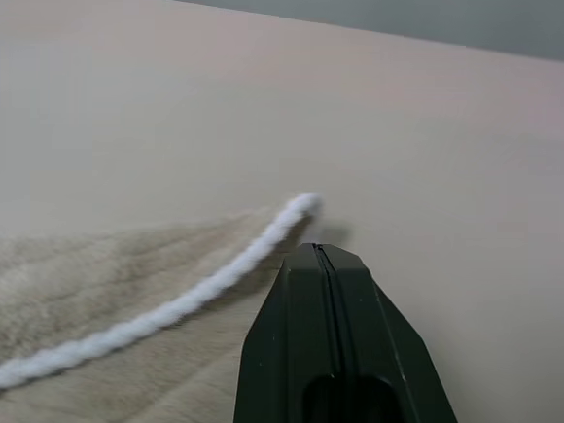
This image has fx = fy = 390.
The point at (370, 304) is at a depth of 7 cm.
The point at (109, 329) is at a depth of 11 cm.
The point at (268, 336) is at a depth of 6 cm.
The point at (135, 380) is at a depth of 10 cm.
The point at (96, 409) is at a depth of 10 cm.
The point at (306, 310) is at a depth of 6 cm.
